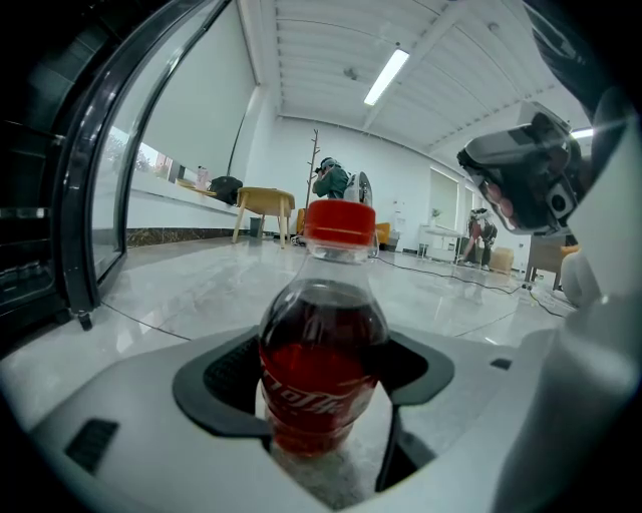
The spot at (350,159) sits 3.0 metres from the camera.
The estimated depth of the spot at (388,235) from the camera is 2.7 metres.
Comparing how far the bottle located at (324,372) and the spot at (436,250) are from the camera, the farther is the spot at (436,250).
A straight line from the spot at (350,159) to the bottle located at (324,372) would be 3.7 metres long.
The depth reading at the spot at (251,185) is 2.2 metres.
